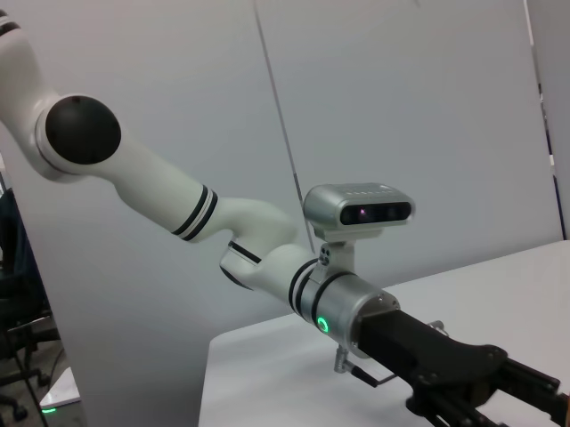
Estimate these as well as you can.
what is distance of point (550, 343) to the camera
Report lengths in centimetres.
It's roughly 60.6 cm from the lens.
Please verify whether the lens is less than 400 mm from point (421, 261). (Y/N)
N.
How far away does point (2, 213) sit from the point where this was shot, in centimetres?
It's about 298.7 cm away.
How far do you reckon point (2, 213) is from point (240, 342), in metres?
Approximately 2.651 m.
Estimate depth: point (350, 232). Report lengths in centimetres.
48.7 cm, roughly.
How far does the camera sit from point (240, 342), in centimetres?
Close to 81.5 cm.
